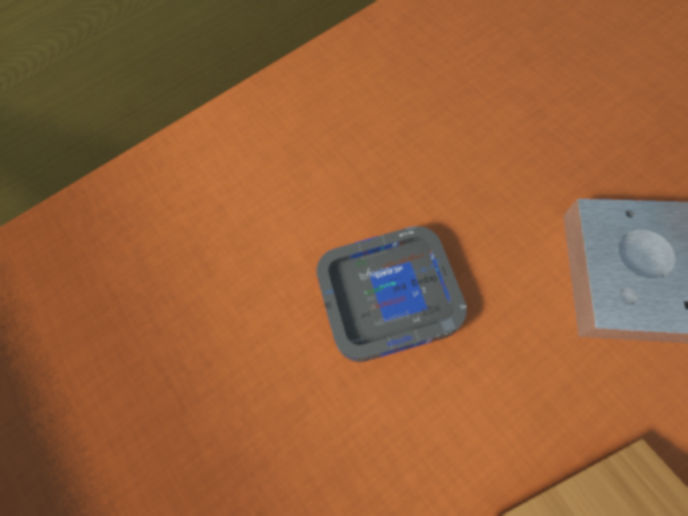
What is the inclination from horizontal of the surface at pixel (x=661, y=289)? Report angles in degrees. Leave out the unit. 0
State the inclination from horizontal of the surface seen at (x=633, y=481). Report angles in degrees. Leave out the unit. 23
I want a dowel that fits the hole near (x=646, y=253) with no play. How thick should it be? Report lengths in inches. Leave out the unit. 1.3
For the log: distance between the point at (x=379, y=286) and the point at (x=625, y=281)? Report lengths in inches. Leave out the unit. 5.7
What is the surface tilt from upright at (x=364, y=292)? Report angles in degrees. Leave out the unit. 90
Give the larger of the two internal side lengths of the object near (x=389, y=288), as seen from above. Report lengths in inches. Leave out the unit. 2.7
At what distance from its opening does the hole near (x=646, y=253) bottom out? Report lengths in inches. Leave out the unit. 0.3
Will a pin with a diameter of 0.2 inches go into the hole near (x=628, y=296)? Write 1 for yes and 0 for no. 1
